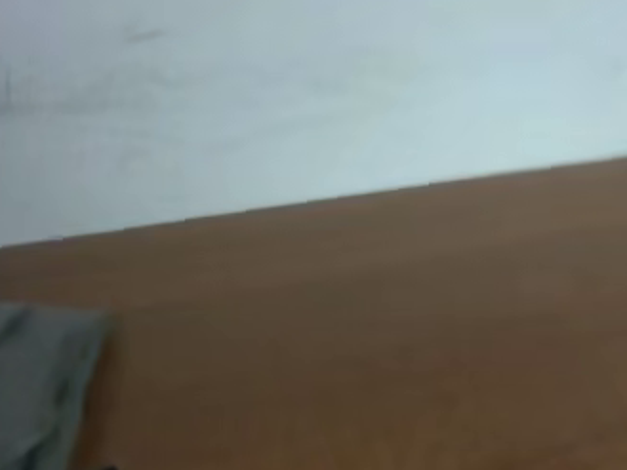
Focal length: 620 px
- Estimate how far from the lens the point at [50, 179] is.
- about 60.2 cm
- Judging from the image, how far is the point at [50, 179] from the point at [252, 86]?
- about 19.6 cm
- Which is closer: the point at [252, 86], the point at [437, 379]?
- the point at [437, 379]
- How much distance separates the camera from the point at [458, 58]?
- about 59.7 cm
